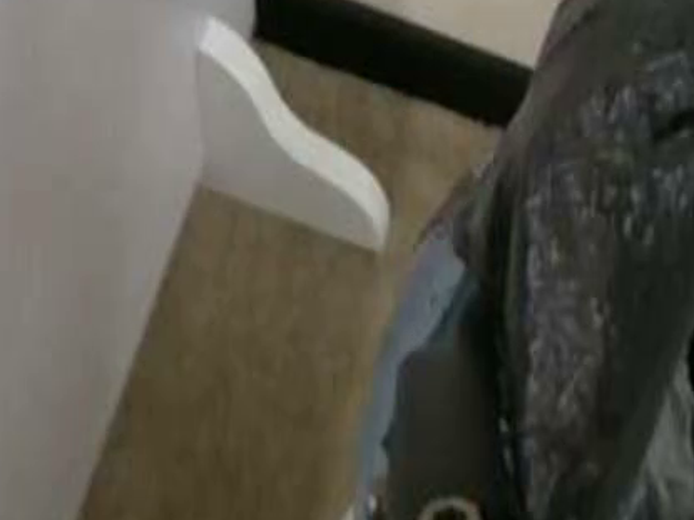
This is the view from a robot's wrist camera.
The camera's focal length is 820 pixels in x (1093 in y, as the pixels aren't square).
The depth of the point at [234, 178] is 57.1cm.
Between the point at [84, 336] and the point at [323, 141], the object deeper in the scene is the point at [323, 141].
The distance from the camera to the point at [355, 348] is 54.9cm.
